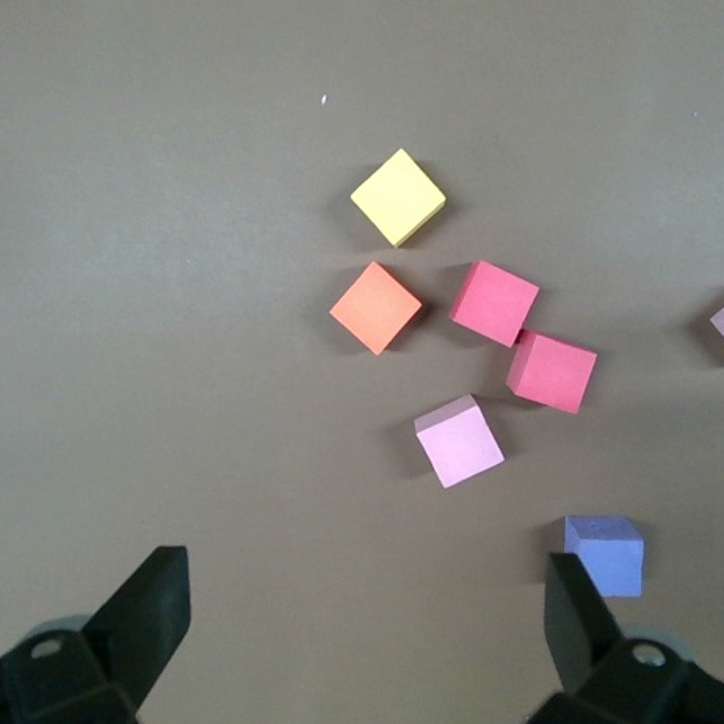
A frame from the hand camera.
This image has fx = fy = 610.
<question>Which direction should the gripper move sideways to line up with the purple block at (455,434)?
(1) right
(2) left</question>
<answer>(1) right</answer>
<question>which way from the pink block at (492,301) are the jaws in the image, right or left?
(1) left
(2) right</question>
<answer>(1) left</answer>
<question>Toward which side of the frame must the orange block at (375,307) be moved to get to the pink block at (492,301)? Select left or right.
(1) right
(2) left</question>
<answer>(1) right</answer>
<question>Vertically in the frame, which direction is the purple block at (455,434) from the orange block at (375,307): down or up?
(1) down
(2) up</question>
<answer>(1) down</answer>
